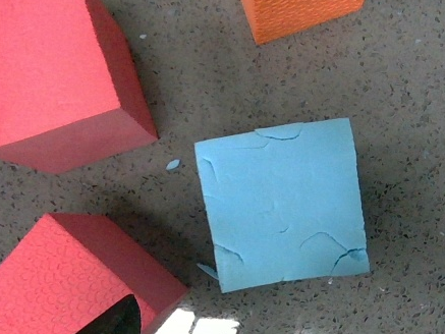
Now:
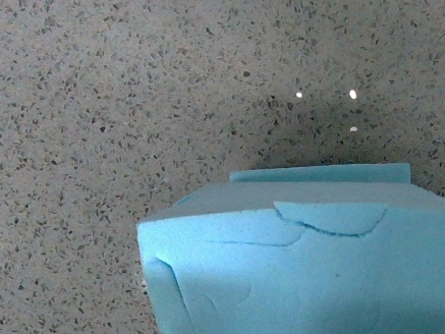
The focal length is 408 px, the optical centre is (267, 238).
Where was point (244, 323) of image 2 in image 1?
moved
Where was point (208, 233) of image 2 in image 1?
moved
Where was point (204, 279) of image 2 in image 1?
moved
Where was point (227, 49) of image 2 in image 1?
out of view
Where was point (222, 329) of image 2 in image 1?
moved
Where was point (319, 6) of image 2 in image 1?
out of view
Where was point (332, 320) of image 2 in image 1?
moved
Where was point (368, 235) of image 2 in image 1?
moved
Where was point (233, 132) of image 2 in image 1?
out of view
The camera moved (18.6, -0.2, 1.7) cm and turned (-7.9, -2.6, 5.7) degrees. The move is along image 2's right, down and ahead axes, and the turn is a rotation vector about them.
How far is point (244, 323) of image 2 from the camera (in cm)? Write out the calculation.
Match in image 1: it moved, so can't triangulate
Depth by eye ≈ 7.4 cm
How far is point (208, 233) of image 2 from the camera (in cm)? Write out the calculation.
Match in image 1: it moved, so can't triangulate
Depth by eye ≈ 7.0 cm
